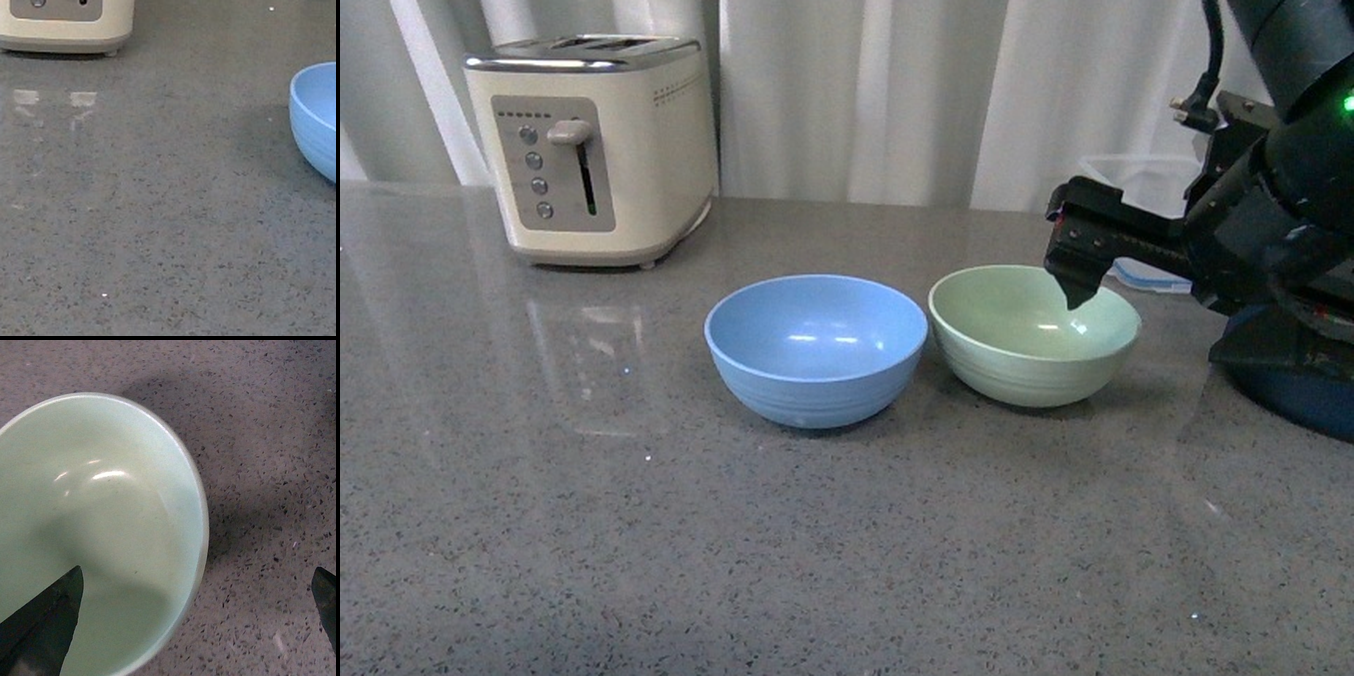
<question>Estimate the distance from the camera to the spot at pixel column 198, row 313. Reply in plain English.</question>
<answer>It's about 29.9 cm away.</answer>
<question>distance from camera to the spot at pixel column 300, row 295? Reply in plain English.</question>
<answer>I'd estimate 32.2 cm.</answer>
<question>How far are the spot at pixel column 300, row 295 and the spot at pixel column 231, row 199 from each other? Reply in plain English.</question>
<answer>It comes to 8.6 cm.</answer>
<question>Estimate depth: the spot at pixel column 186, row 233. Reply in plain English.</question>
<answer>About 35.3 cm from the camera.</answer>
<question>I'm wondering how far the spot at pixel column 22, row 95 is from the spot at pixel column 264, row 235. Reply in plain English.</question>
<answer>Approximately 24.0 cm.</answer>
<question>Which is farther away in this picture, the spot at pixel column 310, row 56 or the spot at pixel column 231, row 199? Reply in plain English.</question>
<answer>That would be the spot at pixel column 310, row 56.</answer>
<question>I'm trying to tell which is farther from the camera, the spot at pixel column 22, row 95 or the spot at pixel column 264, row 235. Reply in plain English.</question>
<answer>The spot at pixel column 22, row 95 is the farther one.</answer>
